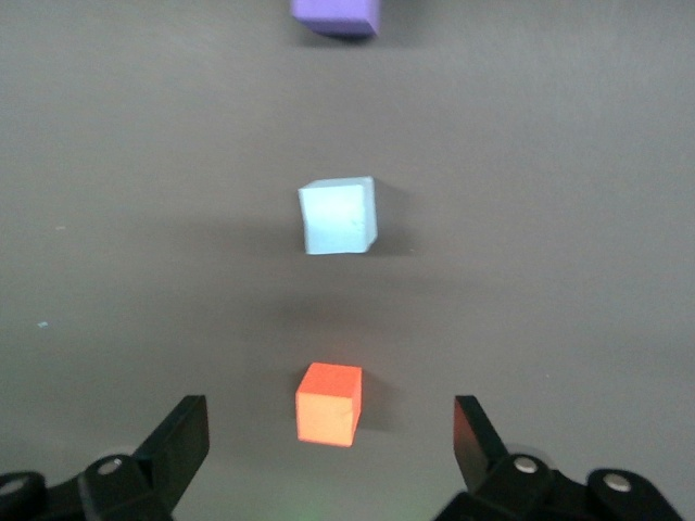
Q: Depth estimate for the spot at column 134, row 26, please. Answer in a sentence.
A: The spot at column 134, row 26 sits about 424 millimeters away.
Q: Tell me whether the spot at column 205, row 418 is closer to the camera than the spot at column 379, row 484.
A: yep
Q: how much farther is the spot at column 315, row 446 compared to the spot at column 265, row 32
Tell me briefly.
A: About 138 millimeters.
Q: For the log: distance between the spot at column 205, row 418 and the spot at column 265, row 32? Answer in a sentence.
A: It's about 372 millimeters.
